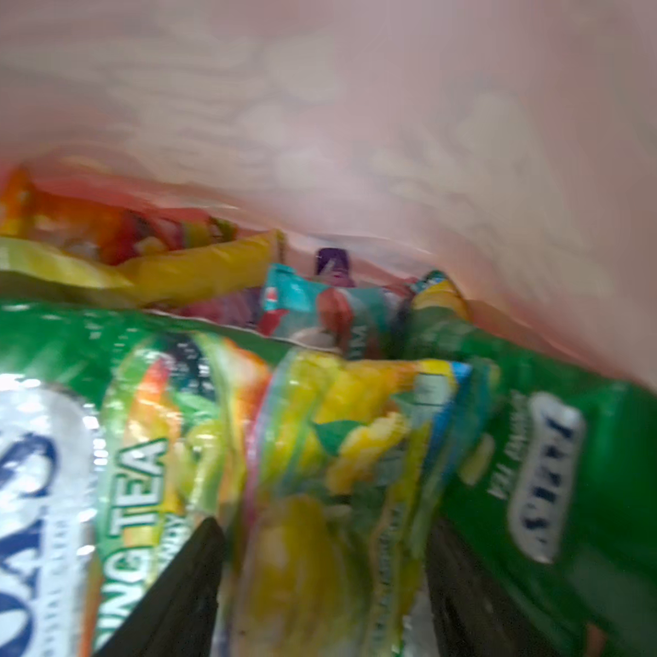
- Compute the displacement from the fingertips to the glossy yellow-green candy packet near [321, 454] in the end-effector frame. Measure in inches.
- Left by 0.0 inches, then up by 0.4 inches, then forward by 0.6 inches
